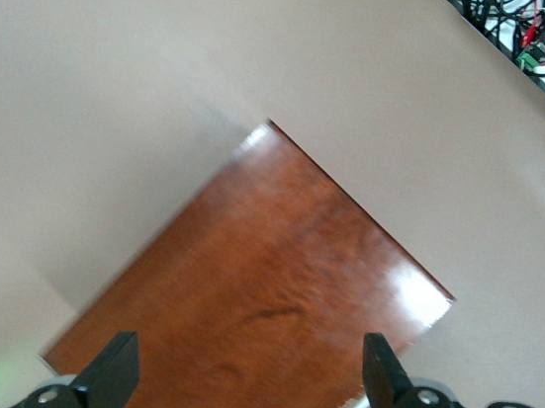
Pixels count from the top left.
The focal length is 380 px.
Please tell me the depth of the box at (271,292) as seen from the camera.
37.9 cm.
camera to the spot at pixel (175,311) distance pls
38.4 cm.
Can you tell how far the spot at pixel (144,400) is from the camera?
38.3 cm.
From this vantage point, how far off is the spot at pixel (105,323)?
38.9 cm.
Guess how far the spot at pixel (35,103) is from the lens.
62.4 cm.
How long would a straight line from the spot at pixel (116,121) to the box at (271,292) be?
40.9 cm.
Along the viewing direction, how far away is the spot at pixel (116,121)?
61.6 cm.
